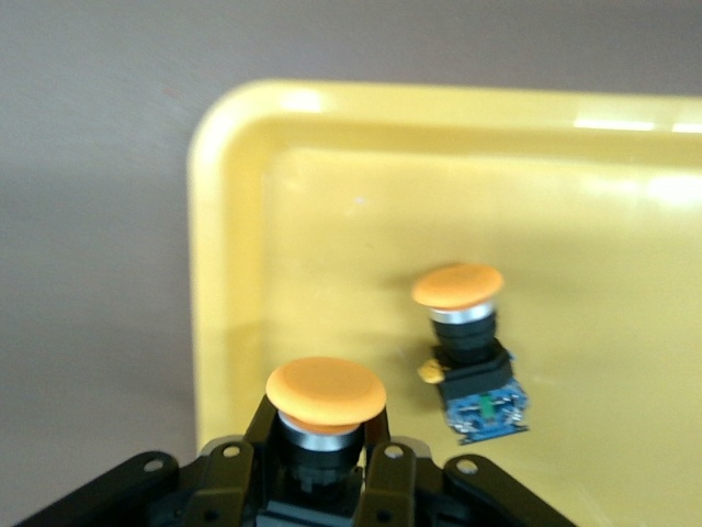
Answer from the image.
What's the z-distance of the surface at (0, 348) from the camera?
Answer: 223 mm
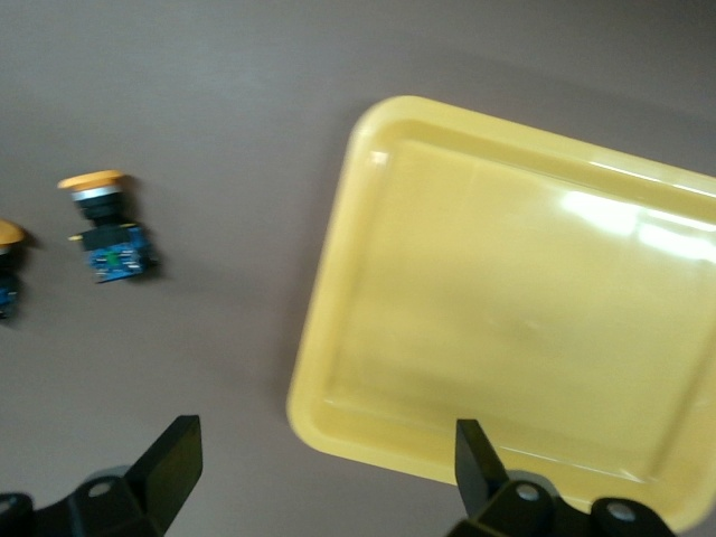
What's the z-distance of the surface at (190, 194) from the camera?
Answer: 323 mm
